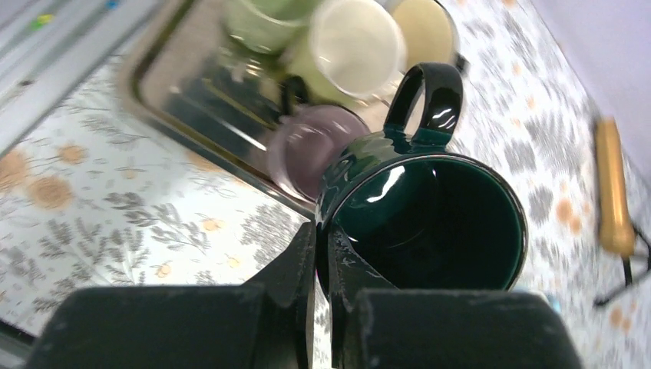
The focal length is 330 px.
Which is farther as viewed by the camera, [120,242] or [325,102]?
[120,242]

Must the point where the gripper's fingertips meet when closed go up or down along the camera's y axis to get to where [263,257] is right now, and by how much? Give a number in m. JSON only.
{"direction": "down", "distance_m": 0.058}

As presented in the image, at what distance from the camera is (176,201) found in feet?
1.073

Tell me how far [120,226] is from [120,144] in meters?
0.077

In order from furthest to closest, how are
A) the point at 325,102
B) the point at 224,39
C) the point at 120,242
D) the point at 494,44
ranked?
the point at 494,44 → the point at 224,39 → the point at 120,242 → the point at 325,102

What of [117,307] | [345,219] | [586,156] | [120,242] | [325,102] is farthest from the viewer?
[586,156]

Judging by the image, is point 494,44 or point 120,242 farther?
point 494,44

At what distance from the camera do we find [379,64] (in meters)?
0.274

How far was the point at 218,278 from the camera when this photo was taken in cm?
34.6

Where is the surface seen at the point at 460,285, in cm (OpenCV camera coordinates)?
(6.4, 4.7, 15.7)

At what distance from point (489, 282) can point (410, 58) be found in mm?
238

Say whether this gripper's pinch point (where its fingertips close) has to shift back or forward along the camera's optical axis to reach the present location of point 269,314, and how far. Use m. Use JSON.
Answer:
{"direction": "back", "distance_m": 0.109}

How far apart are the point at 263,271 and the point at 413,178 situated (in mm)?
114

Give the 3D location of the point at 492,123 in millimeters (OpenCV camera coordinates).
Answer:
(240, -94, 477)

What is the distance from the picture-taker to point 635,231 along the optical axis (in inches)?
22.32

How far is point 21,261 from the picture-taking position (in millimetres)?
284

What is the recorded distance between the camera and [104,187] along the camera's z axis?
30.4 cm

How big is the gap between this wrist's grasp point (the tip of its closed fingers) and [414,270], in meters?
0.060

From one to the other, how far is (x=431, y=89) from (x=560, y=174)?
1.758ft

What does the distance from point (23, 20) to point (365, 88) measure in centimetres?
31.2

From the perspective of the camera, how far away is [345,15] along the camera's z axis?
0.262 meters

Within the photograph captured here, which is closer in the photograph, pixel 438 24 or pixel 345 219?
pixel 345 219

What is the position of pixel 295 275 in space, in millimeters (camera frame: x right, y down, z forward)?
(-8, 22, 85)

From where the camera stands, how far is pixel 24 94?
28.6cm

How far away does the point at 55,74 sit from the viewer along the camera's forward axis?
0.963 feet

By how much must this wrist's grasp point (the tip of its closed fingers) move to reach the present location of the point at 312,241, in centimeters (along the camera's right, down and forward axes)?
(-0.3, 0.0, -3.4)

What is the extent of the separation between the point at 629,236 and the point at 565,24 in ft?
1.190
